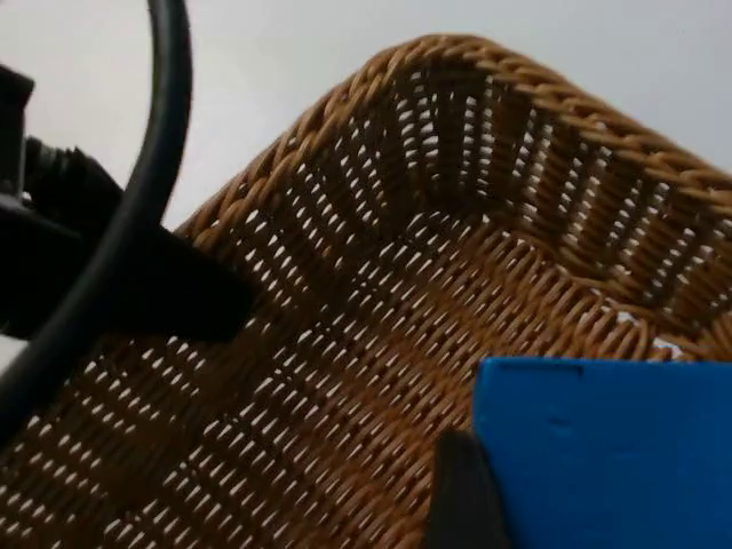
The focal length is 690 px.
Is the camera more than 10 cm away from the point at (478,518)? Write 1 for yes and 0 for no. Answer: 0
Camera-to-point at (273,276) range? Answer: About 28.2 cm.
Range to the point at (224,426)? Answer: About 30.3 cm.
I'd like to know which is nearer the camera: the point at (406,53) or the point at (510,506). Answer: The point at (510,506).
Need depth of the point at (520,453) from the camera. Answer: About 11.1 cm.
How far away does the point at (536,437) sit from the point where this was shot? Answer: About 11.1 cm.
